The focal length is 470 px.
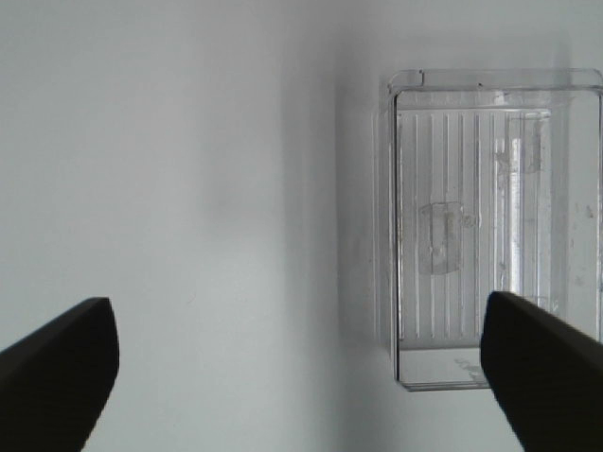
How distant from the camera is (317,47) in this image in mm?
317

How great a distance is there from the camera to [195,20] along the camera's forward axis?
0.310 metres

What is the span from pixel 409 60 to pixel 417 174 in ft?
0.259

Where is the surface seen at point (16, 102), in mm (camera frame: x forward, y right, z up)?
(309, -189, 82)

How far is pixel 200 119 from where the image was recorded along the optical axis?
317mm

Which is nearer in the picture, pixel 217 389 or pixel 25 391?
pixel 25 391

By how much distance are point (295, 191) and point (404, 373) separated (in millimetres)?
153

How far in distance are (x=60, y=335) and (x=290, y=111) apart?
0.817 feet

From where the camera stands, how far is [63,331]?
0.098m

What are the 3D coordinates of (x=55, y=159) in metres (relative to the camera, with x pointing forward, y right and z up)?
(0.314, -0.165, 0.045)

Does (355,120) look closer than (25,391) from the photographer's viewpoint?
No

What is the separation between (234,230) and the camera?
32.6 centimetres

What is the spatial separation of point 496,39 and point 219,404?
0.321 m

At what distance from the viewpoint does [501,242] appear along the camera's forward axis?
0.337m

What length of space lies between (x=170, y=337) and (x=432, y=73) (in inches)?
10.18

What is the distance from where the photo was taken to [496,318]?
11.6 centimetres

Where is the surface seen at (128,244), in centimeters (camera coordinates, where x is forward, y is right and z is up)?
(32.2, -11.9, -1.3)

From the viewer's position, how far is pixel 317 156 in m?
0.324

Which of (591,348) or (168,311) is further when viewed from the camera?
(168,311)

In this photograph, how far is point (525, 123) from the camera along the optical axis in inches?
12.96

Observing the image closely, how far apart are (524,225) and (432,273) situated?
75mm
